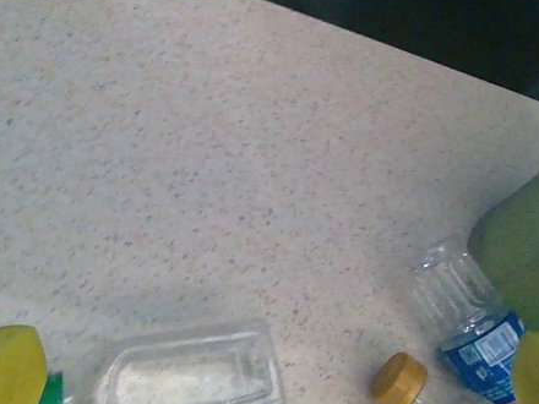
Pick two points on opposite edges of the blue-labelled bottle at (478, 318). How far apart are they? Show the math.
Real size ≈ 6.2 cm
Endpoints: (437, 349), (502, 301)
Size in the image = sqrt((502 - 437)^2 + (349 - 301)^2) = 81 px
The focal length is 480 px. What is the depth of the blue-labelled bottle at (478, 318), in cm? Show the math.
Depth = focal length * real size / size in the image = 480 * 6.2 / 81 = 36.7 cm
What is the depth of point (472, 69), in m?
0.601
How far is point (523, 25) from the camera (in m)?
0.543
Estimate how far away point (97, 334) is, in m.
0.302
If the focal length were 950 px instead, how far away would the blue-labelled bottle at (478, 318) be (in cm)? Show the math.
Depth = focal length * real size / size in the image = 950 * 6.2 / 81 = 72.7 cm
